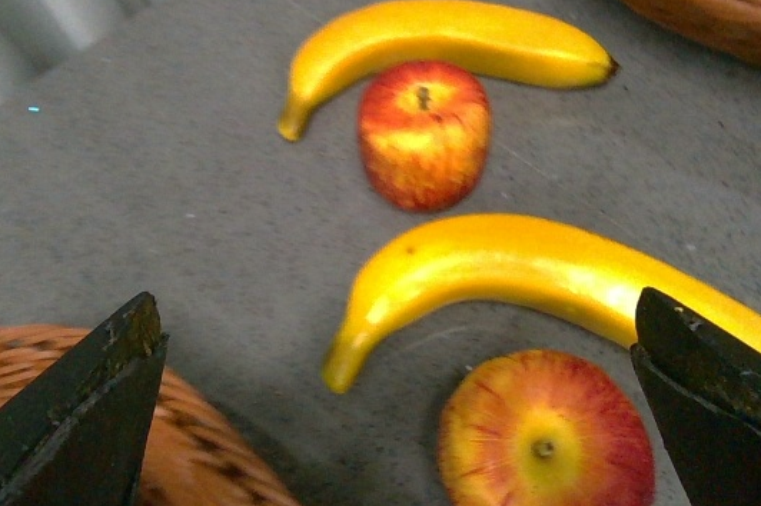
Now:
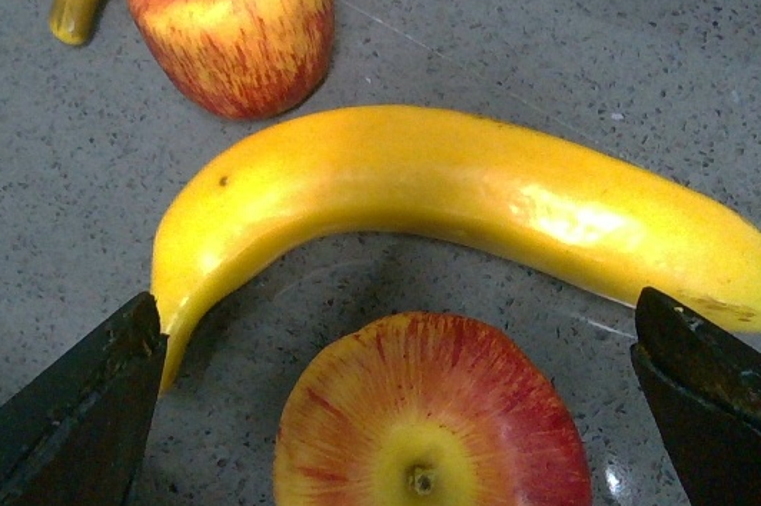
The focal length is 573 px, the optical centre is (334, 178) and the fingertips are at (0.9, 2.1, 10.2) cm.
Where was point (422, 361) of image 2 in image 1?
[551, 374]
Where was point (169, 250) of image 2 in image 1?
[364, 292]
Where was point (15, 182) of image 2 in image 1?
[240, 230]
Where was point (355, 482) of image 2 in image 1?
[506, 438]
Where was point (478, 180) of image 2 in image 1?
[588, 274]
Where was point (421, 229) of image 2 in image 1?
[540, 305]
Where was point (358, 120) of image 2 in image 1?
[507, 223]
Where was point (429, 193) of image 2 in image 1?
[553, 279]
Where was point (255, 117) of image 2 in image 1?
[423, 211]
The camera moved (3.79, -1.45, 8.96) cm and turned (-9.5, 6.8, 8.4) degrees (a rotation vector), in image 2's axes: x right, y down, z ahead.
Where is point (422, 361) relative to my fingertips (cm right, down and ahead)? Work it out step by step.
In image 1: (551, 374)
Lens distortion: small
Without the rotation = (551, 374) rotated by (9.5, -6.8, -8.4) degrees = (487, 242)
Disparity in y = 242 − 361 = -119 px
Pixels from centre = 242 − 178 = 64 px
Depth = (focal length × move down − pixels from centre × move ahead) ÷ disparity = (573 × (-1.45) − 64 × 8.96) ÷ (-119) = (-830.85 − 573.44) ÷ (-119) = -1404.29 ÷ (-119) = 11.8 cm
Right of the camera = (x − centre x) × depth ÷ focal length = (422 − 334) × 11.8 ÷ 573 = 1.8 cm
Down from the camera = (y − centre y) × depth ÷ focal length = (361 − 178) × 11.8 ÷ 573 = 3.8 cm
From the fingertips = (right, down, depth) − fingertips = (1.8, 3.8, 11.8) − (0.9, 2.1, 10.2) = (0.9, 1.7, 1.6) cm
Would closing now pinch that exact spot? no
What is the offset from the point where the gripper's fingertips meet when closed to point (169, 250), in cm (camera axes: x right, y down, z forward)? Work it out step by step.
In image 1: (364, 292)
Lens distortion: small
Without the rotation = (364, 292) rotated by (9.5, -6.8, -8.4) degrees = (305, 195)
Disparity in x = 305 − 169 = 136 px
Pixels from centre = 305 − 334 = -29 px
Depth = (focal length × move right − pixels from centre × move ahead) ÷ disparity = (573 × 3.79 − (-29) × 8.96) ÷ 136 = (2171.67 − (-259.84)) ÷ 136 = 2431.51 ÷ 136 = 17.9 cm
Right of the camera = (x − centre x) × depth ÷ focal length = (169 − 334) × 17.9 ÷ 573 = -5.2 cm
Down from the camera = (y − centre y) × depth ÷ focal length = (250 − 178) × 17.9 ÷ 573 = 2.2 cm
From the fingertips = (right, down, depth) − fingertips = (-5.2, 2.2, 17.9) − (0.9, 2.1, 10.2) = (-6.1, 0.1, 7.7) cm
Would closing now pinch that exact spot? no
